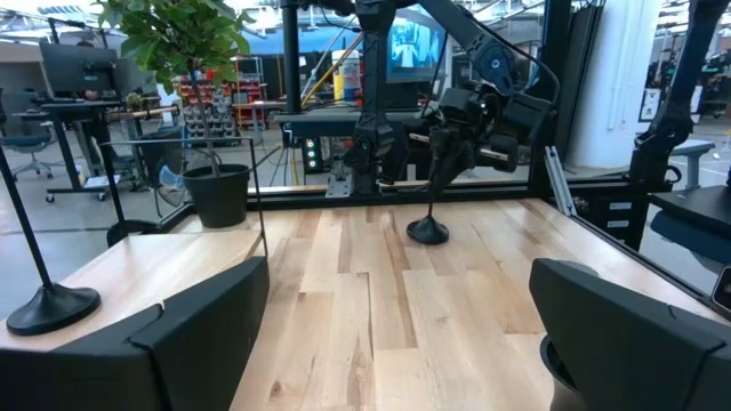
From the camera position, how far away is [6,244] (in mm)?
2194

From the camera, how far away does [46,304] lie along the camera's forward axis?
0.381 metres

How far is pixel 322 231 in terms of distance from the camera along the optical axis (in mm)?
594

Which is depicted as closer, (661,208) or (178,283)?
(178,283)

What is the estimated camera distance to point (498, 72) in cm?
50.4

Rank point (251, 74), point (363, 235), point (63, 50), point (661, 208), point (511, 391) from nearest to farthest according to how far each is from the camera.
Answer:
point (511, 391) < point (363, 235) < point (661, 208) < point (63, 50) < point (251, 74)

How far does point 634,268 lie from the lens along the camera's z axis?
1.461ft

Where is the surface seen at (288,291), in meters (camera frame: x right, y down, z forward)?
(-0.094, 0.097, 0.434)

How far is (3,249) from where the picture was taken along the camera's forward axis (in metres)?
2.148

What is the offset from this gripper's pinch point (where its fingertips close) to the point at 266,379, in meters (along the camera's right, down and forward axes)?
(-0.096, 0.124, 0.199)

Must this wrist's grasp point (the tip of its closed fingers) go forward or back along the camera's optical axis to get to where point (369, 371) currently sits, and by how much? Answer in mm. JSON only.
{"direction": "forward", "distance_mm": 202}

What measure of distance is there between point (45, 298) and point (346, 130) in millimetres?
694

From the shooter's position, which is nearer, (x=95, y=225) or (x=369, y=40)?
(x=369, y=40)

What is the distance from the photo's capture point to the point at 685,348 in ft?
0.200

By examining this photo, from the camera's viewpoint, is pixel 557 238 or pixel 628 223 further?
pixel 628 223

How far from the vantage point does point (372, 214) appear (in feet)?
2.147

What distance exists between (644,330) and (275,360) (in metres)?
0.315

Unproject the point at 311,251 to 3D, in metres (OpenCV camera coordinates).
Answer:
(-0.082, 0.061, 0.527)

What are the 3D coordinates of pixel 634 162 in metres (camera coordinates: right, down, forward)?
(0.498, -0.086, 0.686)

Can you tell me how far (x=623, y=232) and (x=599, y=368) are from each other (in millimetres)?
770

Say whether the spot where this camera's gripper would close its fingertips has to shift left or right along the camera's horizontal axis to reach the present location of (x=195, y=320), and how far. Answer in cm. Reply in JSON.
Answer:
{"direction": "left", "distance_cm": 4.3}

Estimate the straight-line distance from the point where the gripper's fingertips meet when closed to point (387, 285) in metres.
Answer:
0.334

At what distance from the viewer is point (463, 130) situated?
54.6cm

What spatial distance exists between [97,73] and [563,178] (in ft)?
8.964

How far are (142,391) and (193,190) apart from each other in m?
0.625

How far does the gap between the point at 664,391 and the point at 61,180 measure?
4.209m

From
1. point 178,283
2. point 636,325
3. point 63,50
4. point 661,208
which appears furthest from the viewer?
point 63,50
